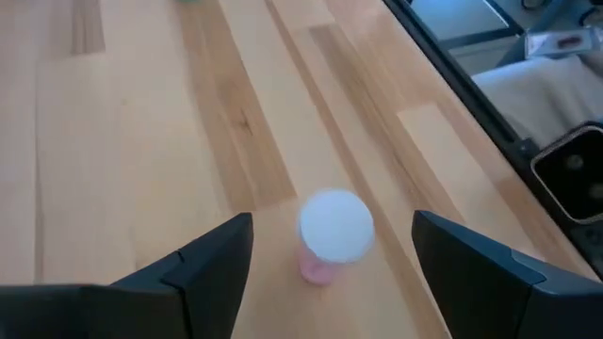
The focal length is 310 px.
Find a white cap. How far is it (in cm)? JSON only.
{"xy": [335, 219], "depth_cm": 11.1}
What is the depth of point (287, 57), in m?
0.23
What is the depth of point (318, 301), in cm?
15.5
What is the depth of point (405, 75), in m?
0.24
